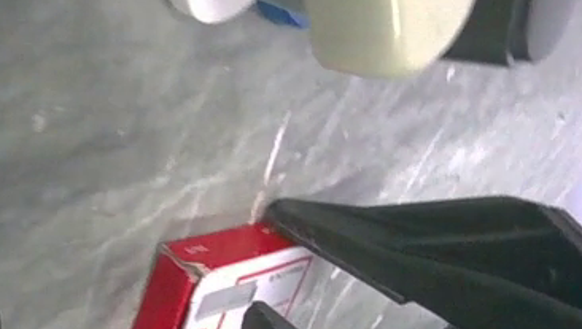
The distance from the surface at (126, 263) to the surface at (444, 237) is 0.100 meters.
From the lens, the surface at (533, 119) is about 0.461 meters away.
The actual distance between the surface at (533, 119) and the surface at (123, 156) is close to 0.356 meters.
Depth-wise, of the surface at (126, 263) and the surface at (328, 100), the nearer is the surface at (126, 263).
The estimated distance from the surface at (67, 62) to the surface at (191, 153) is 0.054 meters.
